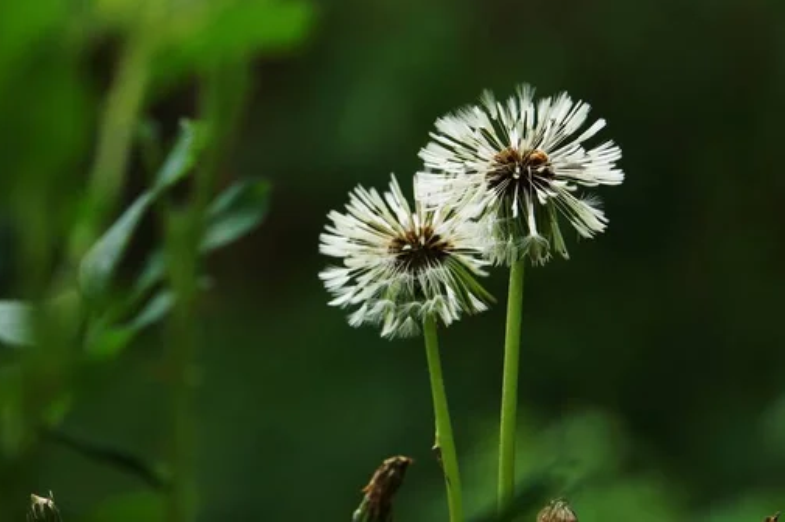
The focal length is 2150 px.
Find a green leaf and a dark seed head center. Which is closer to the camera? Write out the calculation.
Green leaf: at (134, 213), depth ≈ 36.3 cm
Dark seed head center: at (519, 170), depth ≈ 40.7 cm
Depths: 36.3 < 40.7
Closer to the camera: green leaf
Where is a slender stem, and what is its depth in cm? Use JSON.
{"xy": [510, 387], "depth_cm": 37.0}
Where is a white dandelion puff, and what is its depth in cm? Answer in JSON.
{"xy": [521, 171], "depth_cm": 40.7}
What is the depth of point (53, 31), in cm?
28.7
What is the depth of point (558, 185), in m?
0.404
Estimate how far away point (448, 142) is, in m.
0.418
